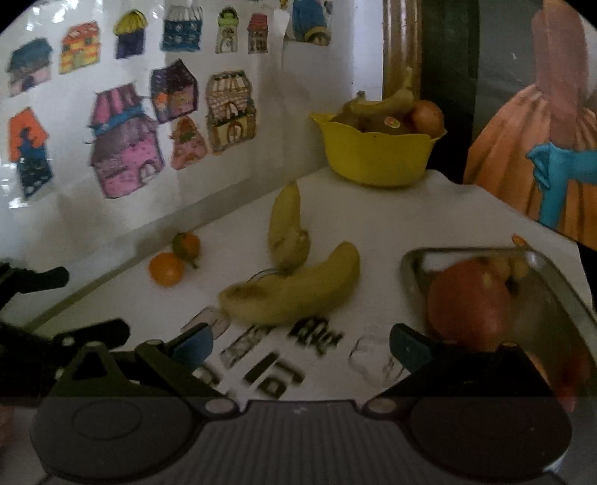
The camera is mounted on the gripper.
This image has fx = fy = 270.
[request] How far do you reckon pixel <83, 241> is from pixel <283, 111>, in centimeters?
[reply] 32.2 centimeters
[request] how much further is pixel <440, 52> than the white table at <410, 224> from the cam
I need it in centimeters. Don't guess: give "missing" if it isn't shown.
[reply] 15.5 centimeters
